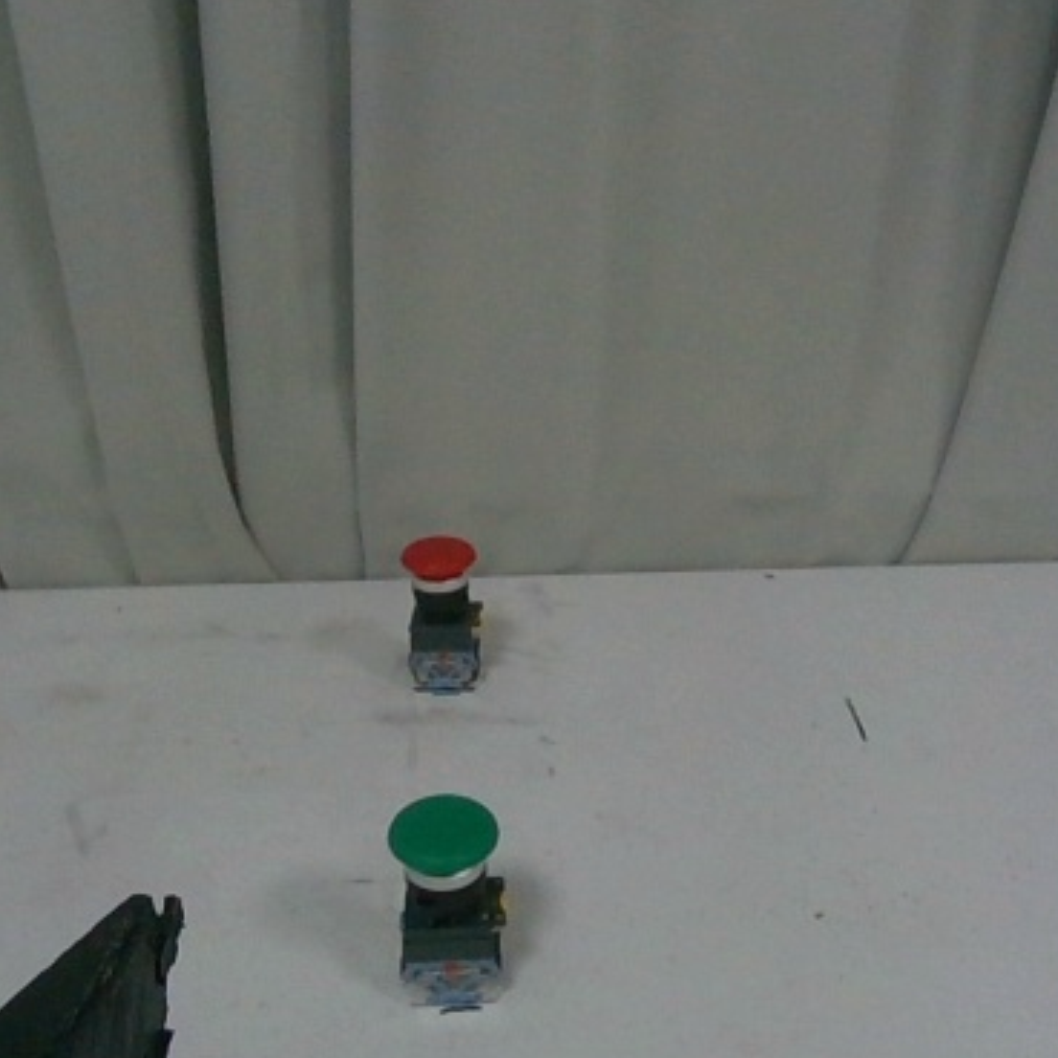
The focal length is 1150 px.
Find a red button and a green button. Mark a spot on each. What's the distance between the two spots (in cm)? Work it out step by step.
Red button: pixel (435, 559), depth ≈ 57.8 cm
Green button: pixel (444, 832), depth ≈ 39.2 cm
Offset across the image ≈ 10.8 cm
Depth offset = 57.8 - 39.2 = 18.6 cm
Distance = √(offset across the image² + depth offset²) = √(10.8² + 18.6²) = 21.5 cm
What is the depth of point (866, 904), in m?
0.465
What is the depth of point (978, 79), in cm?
54.9
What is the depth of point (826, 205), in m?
0.570
